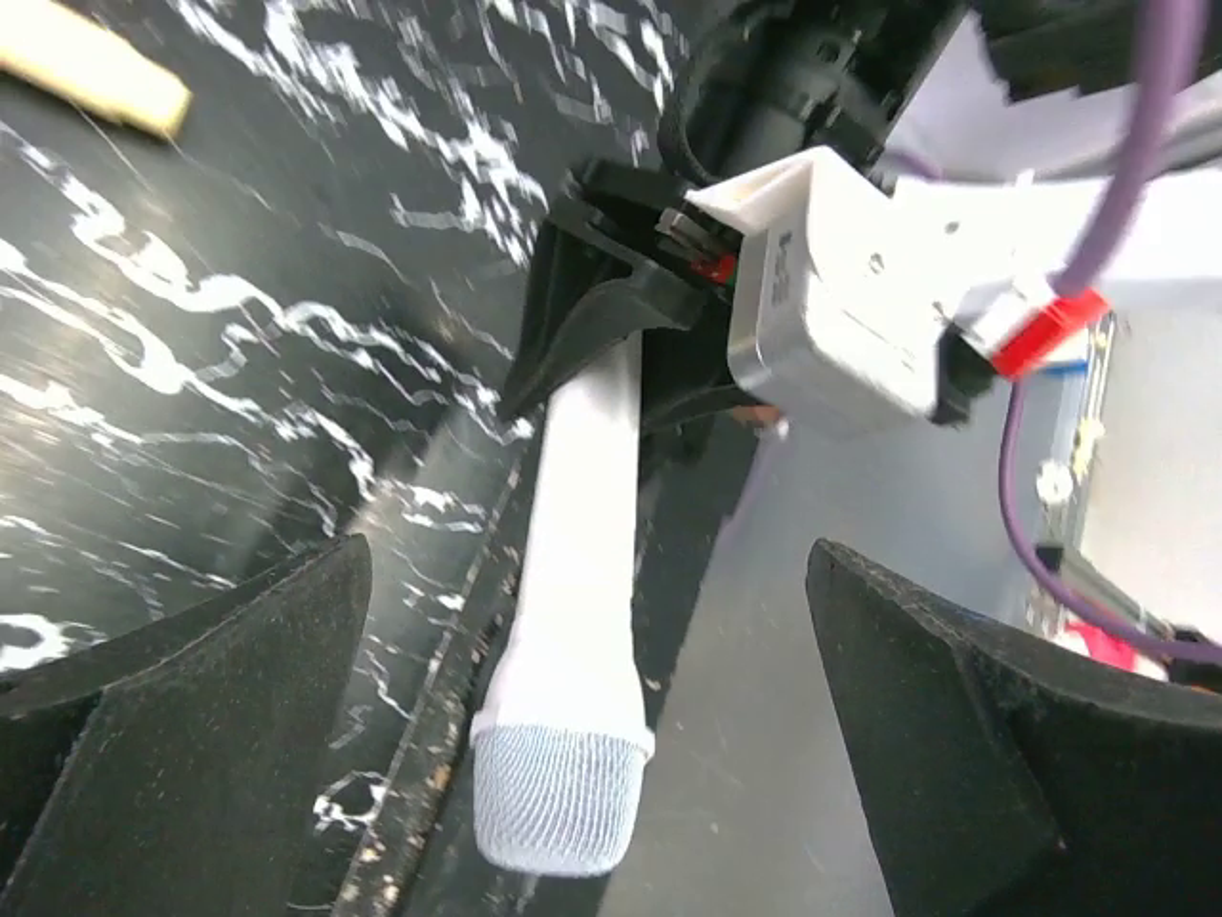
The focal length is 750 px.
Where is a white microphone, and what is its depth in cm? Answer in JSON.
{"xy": [562, 740], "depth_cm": 18.3}
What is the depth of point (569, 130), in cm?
46.0
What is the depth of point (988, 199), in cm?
35.5
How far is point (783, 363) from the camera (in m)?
0.151
